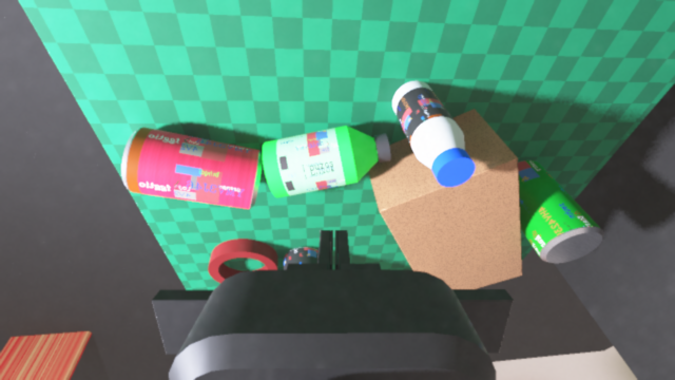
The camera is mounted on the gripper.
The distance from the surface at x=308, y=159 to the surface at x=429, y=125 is 118mm.
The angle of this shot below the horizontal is 46°.
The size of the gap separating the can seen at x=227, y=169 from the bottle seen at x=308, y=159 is 5mm.
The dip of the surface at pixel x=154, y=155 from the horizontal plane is 53°.
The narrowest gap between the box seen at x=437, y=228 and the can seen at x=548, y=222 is 8mm.
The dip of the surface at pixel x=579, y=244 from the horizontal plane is 0°.
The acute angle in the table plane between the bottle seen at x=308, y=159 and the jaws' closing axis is 10°.
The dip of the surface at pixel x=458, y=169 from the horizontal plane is 0°.
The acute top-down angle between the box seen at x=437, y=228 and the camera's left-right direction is 65°.
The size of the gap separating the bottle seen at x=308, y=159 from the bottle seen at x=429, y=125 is 18mm.
